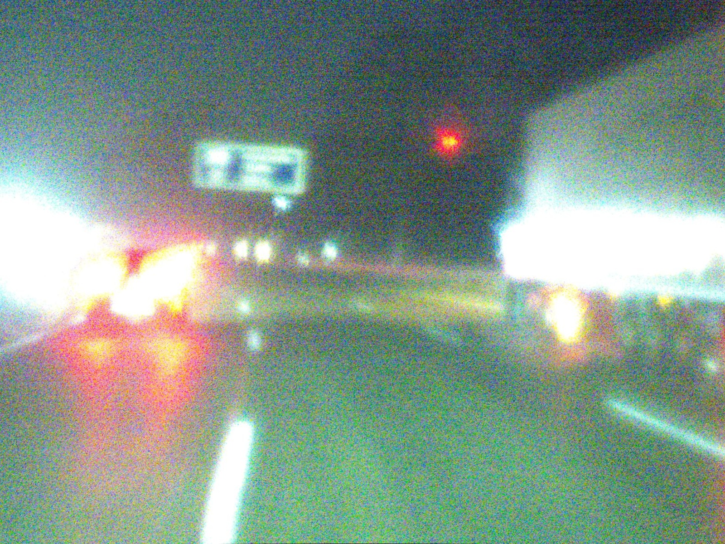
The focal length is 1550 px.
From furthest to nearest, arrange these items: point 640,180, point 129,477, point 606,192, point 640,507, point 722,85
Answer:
point 606,192, point 640,180, point 722,85, point 129,477, point 640,507

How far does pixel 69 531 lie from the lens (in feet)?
28.0

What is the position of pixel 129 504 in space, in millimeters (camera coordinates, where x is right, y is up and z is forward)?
(-1437, -1421, 9552)

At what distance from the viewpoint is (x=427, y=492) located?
1006 centimetres

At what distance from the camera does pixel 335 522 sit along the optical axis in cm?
894

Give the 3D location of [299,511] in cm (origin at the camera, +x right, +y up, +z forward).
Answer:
(-38, -143, 935)

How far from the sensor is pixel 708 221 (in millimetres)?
17285

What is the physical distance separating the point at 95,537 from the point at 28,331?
779 inches

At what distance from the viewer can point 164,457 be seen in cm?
1184

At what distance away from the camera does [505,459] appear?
1172 cm

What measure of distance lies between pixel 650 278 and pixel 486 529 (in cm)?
1184

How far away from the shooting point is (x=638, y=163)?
20.7 meters

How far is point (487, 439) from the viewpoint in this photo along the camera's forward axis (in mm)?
13089

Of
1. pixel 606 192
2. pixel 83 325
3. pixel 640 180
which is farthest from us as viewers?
pixel 83 325

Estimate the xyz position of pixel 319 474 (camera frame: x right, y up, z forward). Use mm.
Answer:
(-301, -1396, 10773)

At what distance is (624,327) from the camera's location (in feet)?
80.7

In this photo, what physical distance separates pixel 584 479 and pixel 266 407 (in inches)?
228

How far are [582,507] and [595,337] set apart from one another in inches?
605

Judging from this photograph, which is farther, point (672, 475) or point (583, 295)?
point (583, 295)

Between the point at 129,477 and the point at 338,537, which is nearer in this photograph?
the point at 338,537

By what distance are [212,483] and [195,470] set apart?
66 cm

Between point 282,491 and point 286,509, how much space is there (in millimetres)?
739
